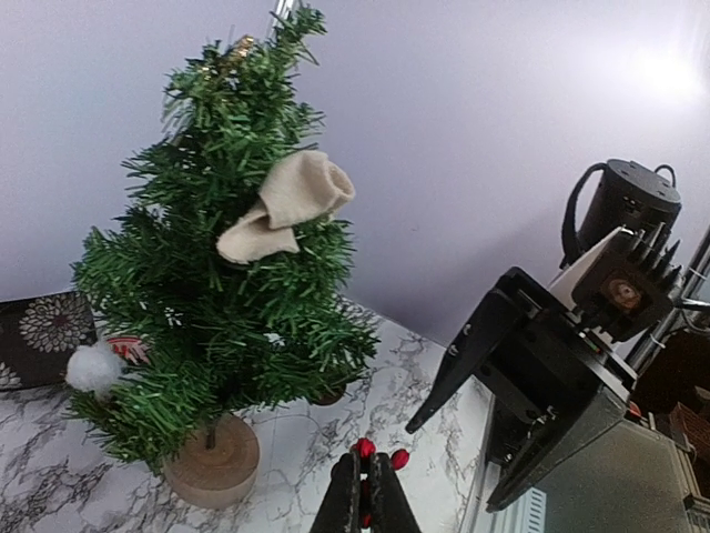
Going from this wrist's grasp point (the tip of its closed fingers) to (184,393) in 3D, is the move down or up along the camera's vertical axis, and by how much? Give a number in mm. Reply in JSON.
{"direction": "down", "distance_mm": 21}

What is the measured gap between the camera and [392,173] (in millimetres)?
751

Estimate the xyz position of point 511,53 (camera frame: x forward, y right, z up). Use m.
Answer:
(0.576, 0.278, 0.409)

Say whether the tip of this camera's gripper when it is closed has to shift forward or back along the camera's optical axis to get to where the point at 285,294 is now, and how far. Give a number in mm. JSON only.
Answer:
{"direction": "forward", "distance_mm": 89}

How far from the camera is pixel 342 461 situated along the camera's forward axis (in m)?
0.085

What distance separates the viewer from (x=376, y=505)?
0.067 metres

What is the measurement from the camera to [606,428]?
0.143 m

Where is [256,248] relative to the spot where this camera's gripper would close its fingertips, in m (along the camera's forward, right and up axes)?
(0.077, -0.050, 0.065)

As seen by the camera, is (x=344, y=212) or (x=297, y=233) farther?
(x=344, y=212)

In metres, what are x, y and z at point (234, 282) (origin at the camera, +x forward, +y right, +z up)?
(0.189, -0.067, -0.004)

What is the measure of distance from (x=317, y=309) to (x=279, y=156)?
0.088 m

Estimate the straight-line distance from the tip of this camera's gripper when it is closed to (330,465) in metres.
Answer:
0.385

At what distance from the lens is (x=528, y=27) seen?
1.782 ft

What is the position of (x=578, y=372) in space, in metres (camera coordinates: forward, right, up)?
(0.163, 0.109, -0.050)

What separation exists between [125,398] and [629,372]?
28.0cm

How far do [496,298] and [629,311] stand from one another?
2.72 inches

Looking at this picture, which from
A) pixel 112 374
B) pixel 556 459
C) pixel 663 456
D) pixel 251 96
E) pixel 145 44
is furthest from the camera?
pixel 663 456

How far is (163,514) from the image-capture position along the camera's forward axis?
0.299m

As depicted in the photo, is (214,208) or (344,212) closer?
(214,208)

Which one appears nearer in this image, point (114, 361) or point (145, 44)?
point (114, 361)

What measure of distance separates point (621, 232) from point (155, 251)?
24.7cm

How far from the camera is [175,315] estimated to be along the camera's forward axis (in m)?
0.221

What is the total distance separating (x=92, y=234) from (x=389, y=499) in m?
0.226

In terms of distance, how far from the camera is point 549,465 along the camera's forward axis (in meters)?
0.140

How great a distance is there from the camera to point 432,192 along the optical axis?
2.397ft

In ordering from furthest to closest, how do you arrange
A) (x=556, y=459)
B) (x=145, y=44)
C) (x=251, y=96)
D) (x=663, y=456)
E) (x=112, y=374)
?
(x=663, y=456) → (x=145, y=44) → (x=112, y=374) → (x=251, y=96) → (x=556, y=459)

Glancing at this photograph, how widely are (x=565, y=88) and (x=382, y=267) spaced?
534 mm
